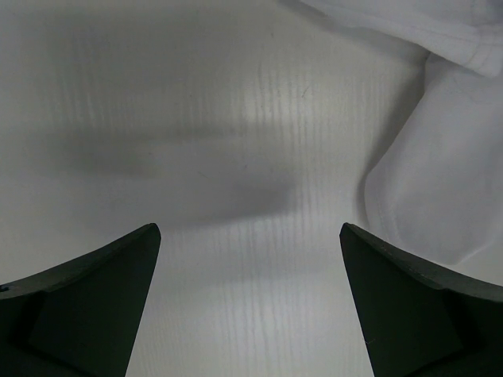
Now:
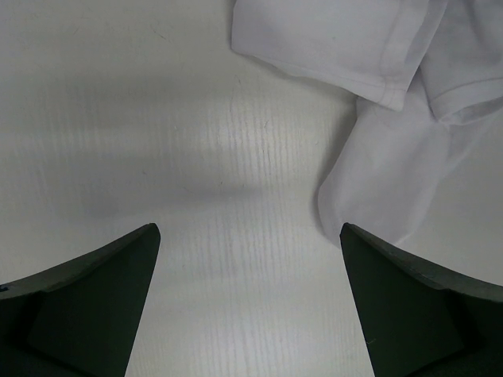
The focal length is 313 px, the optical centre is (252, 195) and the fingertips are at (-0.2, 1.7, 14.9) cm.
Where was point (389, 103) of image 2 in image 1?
[480, 65]
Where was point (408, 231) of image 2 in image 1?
[482, 242]
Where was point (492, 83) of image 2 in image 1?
out of view
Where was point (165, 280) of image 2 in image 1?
[177, 279]
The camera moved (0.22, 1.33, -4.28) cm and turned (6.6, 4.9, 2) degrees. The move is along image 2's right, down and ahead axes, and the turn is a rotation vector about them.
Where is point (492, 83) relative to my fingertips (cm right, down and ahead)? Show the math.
Same point in image 1: out of view, so can't triangulate
Depth ~ 22.2 cm
Right of the camera ~ 17.3 cm
Down from the camera ~ -8.1 cm
From the fingertips = (right, down, depth) - fingertips = (17.3, -8.1, 22.2) - (-0.2, 1.7, 14.9) = (17.5, -9.8, 7.3) cm
Would the fingertips close on that exact spot? no
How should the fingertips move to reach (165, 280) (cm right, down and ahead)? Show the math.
Same point in image 1: (177, 279)
Lens distortion: small
Without the rotation = (177, 279) rotated by (-6.6, -4.9, -2) degrees = (148, 325)
Disparity in y = 325 - 280 = 45 px
Pixels from centre = 325 - 195 = 130 px
Depth = (focal length * move down - pixels from centre * move ahead) / disparity = (313 * 1.33 - 130 * (-4.28)) / 45 = (416.29 - (-556.4)) / 45 = 972.69 / 45 = 21.6 cm
Right of the camera = (x - centre x) * depth / focal length = (165 - 252) * 21.6 / 313 = -6.0 cm
Down from the camera = (y - centre y) * depth / focal length = (280 - 195) * 21.6 / 313 = 5.9 cm
From the fingertips = (right, down, depth) - fingertips = (-6.0, 5.9, 21.6) - (-0.2, 1.7, 14.9) = (-5.8, 4.2, 6.7) cm
Would the fingertips close on that exact spot? no
